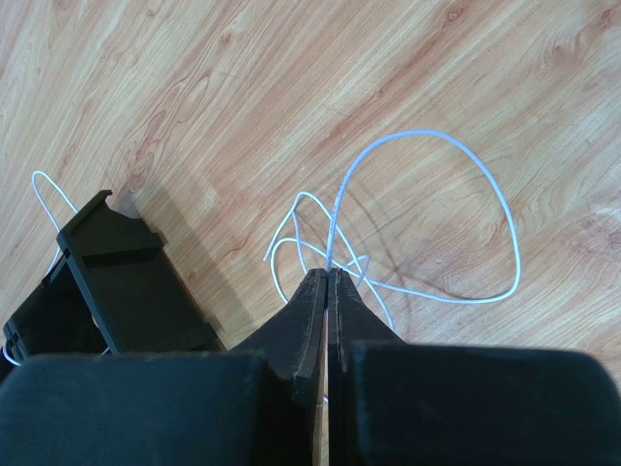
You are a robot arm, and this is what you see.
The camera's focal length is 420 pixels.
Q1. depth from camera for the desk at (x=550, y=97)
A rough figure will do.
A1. 0.20 metres

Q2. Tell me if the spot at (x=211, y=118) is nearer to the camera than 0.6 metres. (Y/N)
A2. Y

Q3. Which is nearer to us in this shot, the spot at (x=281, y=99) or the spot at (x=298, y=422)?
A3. the spot at (x=298, y=422)

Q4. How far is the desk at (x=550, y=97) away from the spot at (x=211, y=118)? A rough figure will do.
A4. 0.22 metres

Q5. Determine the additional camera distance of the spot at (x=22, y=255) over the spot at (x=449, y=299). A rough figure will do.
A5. 0.25 metres

